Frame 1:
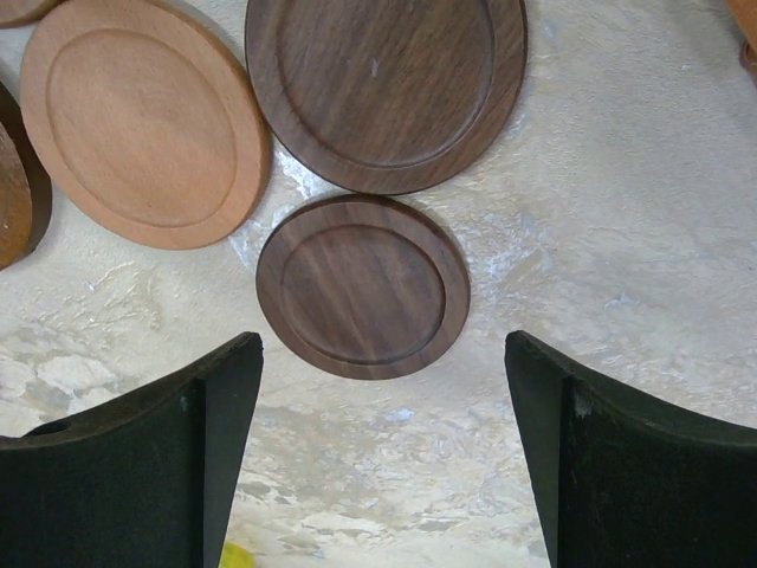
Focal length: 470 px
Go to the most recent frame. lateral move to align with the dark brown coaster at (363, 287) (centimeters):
0.8 to the left
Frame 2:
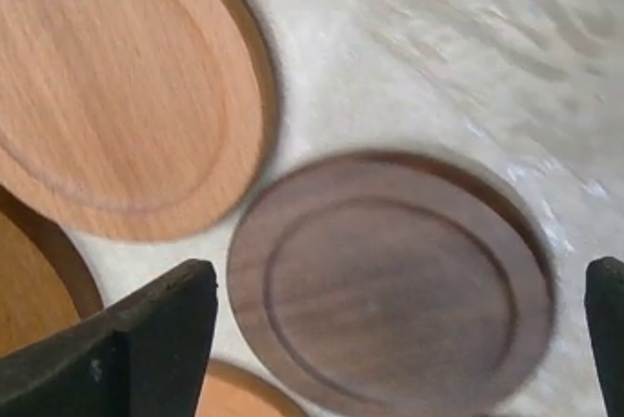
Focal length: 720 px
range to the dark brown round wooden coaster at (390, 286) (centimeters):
19.0
